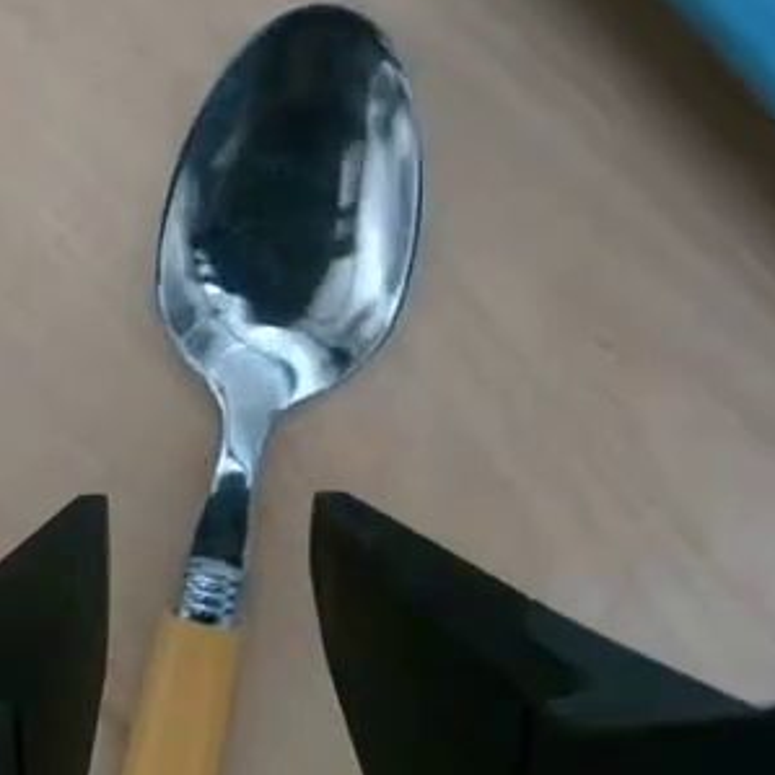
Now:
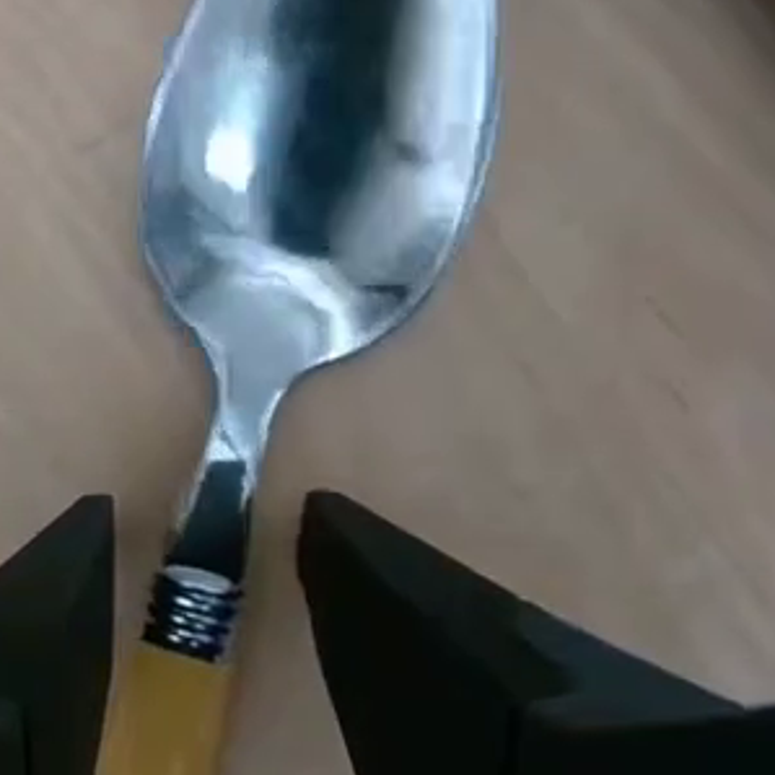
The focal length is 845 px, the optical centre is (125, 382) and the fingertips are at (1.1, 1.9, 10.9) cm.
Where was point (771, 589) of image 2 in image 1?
[701, 541]
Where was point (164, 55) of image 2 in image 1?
[174, 177]
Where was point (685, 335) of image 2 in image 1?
[616, 349]
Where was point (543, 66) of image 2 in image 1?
[484, 151]
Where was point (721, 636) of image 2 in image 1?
[666, 581]
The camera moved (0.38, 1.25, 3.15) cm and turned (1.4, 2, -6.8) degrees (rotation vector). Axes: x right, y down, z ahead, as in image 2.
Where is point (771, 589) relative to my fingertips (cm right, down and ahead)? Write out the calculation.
Match in image 1: (701, 541)
Lens distortion: small
With the camera's turn undone = (701, 541) rotated by (-1.4, -2, 6.8) degrees = (639, 623)
Parallax in x = 639 − 771 = -132 px
Pixels from centre = 639 − 125 = 514 px
Depth = (focal length × move right − pixels from centre × move ahead) ÷ parallax = (845 × 0.38 − 514 × 3.15) ÷ (-132) = (321.1 − 1619.1) ÷ (-132) = -1298 ÷ (-132) = 9.8 cm
Right of the camera = (x − centre x) × depth ÷ focal length = (771 − 125) × 9.8 ÷ 845 = 7.5 cm
Down from the camera = (y − centre y) × depth ÷ focal length = (589 − 382) × 9.8 ÷ 845 = 2.4 cm
From the fingertips = (right, down, depth) − fingertips = (7.5, 2.4, 9.8) − (1.1, 1.9, 10.9) = (6.4, 0.5, -1.1) cm
Between the fingers? no
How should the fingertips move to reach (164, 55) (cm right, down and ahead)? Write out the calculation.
Match in image 1: (174, 177)
Lens distortion: small
With the camera's turn undone = (174, 177) rotated by (-1.4, -2, 6.8) degrees = (167, 204)
Parallax in y = 204 − 55 = 149 px
Pixels from centre = 204 − 382 = -178 px
Depth = (focal length × move down − pixels from centre × move ahead) ÷ parallax = (845 × 1.25 − (-178) × 3.15) ÷ 149 = (1056.25 − (-560.7)) ÷ 149 = 1616.95 ÷ 149 = 10.9 cm
Right of the camera = (x − centre x) × depth ÷ focal length = (164 − 125) × 10.9 ÷ 845 = 0.5 cm
Down from the camera = (y − centre y) × depth ÷ focal length = (55 − 382) × 10.9 ÷ 845 = -4.2 cm
From the fingertips = (right, down, depth) − fingertips = (0.5, -4.2, 10.9) − (1.1, 1.9, 10.9) = (-0.6, -6.1, 0.0) cm
Between the fingers? no
